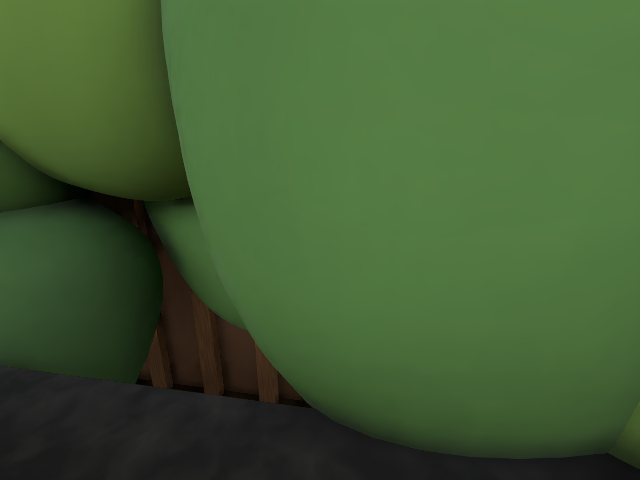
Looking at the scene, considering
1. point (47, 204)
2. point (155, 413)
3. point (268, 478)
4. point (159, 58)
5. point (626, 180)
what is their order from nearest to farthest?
1. point (626, 180)
2. point (268, 478)
3. point (155, 413)
4. point (159, 58)
5. point (47, 204)

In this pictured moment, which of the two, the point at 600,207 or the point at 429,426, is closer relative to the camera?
the point at 600,207

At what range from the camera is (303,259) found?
0.775ft

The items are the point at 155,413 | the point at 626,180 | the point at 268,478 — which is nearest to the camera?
the point at 626,180

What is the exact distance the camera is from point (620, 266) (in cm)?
20.0

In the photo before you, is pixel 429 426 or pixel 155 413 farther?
pixel 155 413

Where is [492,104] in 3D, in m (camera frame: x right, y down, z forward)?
(0.098, -0.077, 0.185)

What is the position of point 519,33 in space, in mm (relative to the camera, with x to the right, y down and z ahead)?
(110, -114, 180)

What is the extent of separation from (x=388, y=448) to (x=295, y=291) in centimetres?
18.7

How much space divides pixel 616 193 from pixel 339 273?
0.170 m

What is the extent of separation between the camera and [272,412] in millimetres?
349

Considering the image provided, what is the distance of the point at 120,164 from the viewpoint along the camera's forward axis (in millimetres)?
470

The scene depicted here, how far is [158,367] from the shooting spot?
128.8cm

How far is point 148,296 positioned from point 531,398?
2.050 feet

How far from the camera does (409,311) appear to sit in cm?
22.4

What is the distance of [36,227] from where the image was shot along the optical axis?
520 mm

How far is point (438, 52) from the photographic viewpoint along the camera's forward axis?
0.188 metres

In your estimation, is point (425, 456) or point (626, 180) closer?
point (626, 180)

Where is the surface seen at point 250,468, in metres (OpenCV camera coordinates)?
(-0.062, 0.203, 0.289)

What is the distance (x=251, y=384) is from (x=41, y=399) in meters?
0.997

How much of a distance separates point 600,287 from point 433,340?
10.8 centimetres

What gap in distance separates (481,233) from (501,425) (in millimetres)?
174

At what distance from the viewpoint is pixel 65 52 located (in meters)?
0.364
